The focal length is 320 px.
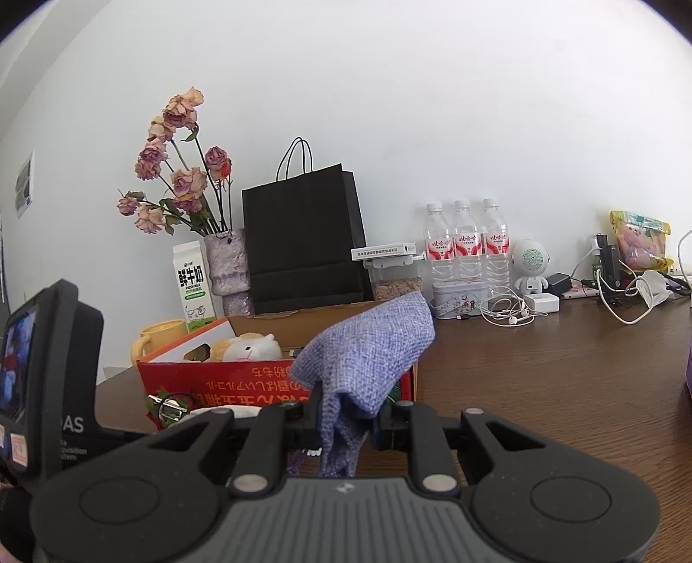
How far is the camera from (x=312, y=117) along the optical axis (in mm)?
688

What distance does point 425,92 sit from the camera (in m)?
0.610

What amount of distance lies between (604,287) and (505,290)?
9.85 inches

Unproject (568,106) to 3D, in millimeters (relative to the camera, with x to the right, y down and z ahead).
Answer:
(543, -504, 521)

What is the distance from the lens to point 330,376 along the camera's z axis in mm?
109

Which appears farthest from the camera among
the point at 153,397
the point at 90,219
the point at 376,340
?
the point at 90,219

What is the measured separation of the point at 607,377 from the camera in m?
0.260

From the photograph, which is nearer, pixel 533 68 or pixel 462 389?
pixel 462 389

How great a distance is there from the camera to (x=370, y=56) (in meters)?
0.613

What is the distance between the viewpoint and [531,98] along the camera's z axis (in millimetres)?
545

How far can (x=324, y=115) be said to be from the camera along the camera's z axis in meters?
0.681

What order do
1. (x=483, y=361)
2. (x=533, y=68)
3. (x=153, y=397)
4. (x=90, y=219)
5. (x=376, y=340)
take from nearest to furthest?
(x=376, y=340), (x=153, y=397), (x=483, y=361), (x=533, y=68), (x=90, y=219)

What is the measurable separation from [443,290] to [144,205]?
0.686m

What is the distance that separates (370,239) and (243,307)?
340 millimetres

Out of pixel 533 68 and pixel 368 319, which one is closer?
pixel 368 319

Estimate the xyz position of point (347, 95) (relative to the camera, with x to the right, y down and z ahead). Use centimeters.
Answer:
(0.2, -52.9, 65.5)

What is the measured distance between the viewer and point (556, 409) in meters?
0.240

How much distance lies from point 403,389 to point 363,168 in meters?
0.596

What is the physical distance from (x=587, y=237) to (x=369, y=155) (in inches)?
22.06

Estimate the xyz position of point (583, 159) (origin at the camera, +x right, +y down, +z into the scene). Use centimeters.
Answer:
(56.7, -36.7, 54.8)

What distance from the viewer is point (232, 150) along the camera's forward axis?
29.79 inches

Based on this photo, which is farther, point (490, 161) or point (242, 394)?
point (490, 161)

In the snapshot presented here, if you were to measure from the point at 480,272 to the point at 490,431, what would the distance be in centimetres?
62.5
